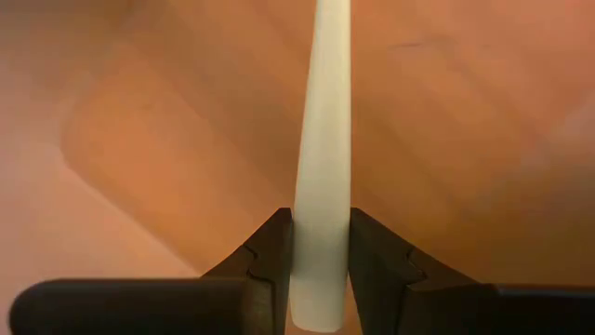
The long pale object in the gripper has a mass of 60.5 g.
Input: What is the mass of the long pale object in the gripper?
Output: 60.5 g
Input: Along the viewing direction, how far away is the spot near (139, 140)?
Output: around 13.8 cm
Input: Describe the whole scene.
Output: A black gripper holds a long, smooth, cream-coloured object that runs up out of the top of the photo. Behind it is a blurry orange-brown area with a rounded corner, next to a paler pinkish surface.
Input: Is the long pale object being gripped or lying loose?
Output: It is being gripped between the two black fingers.
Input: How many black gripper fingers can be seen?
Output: Two
